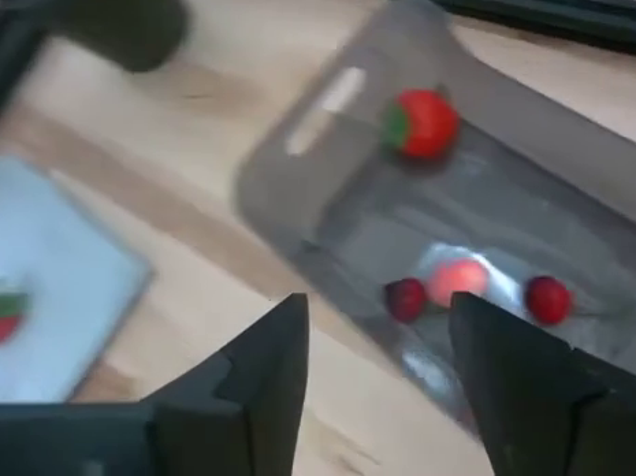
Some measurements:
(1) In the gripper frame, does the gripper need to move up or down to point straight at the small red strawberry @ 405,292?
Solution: Down
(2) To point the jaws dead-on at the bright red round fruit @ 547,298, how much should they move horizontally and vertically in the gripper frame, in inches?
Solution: 3.5 in to the right, 1.9 in down
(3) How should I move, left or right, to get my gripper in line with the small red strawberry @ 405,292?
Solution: Right
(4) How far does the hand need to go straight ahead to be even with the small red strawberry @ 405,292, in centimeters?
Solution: 12.4 cm
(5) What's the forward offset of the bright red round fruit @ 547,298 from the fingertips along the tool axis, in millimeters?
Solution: 90 mm
